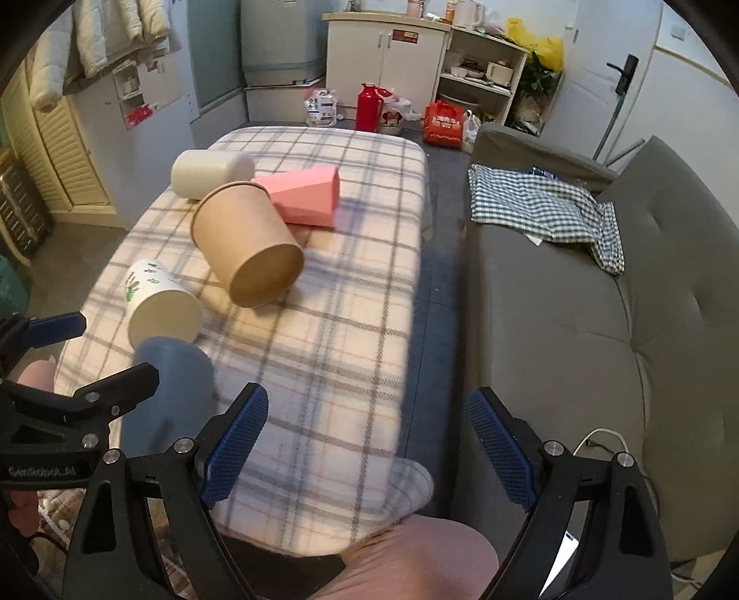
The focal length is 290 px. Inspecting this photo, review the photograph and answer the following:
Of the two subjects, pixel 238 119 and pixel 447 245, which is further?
pixel 238 119

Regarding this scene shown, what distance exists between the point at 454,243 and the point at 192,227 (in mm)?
983

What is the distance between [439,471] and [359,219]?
62.5 centimetres

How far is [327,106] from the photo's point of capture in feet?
4.869

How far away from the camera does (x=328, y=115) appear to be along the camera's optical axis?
1542 millimetres

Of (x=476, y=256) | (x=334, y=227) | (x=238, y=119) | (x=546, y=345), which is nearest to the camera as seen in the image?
(x=334, y=227)

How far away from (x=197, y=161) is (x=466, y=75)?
1.864 meters

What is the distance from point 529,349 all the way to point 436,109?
154.8 cm

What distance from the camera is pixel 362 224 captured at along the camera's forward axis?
320 mm

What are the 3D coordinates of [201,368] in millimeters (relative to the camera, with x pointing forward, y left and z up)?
(174, 120, -48)

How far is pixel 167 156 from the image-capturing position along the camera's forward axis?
41.71 inches

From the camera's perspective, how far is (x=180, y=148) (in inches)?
44.62

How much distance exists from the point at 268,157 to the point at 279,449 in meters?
0.414

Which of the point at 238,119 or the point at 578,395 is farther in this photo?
the point at 238,119

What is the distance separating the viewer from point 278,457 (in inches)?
7.12

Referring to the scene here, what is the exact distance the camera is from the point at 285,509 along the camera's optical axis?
0.159 meters

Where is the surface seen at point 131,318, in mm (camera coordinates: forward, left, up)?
(161, 181, -12)

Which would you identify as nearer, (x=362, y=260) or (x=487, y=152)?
(x=362, y=260)

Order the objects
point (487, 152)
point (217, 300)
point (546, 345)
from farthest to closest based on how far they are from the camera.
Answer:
point (487, 152)
point (546, 345)
point (217, 300)

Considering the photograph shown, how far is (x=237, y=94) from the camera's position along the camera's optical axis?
4.663 feet

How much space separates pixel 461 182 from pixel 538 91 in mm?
1006

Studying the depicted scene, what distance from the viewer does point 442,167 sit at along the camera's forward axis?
139.9cm

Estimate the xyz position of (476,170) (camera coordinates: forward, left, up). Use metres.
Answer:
(0.766, -0.326, 0.396)
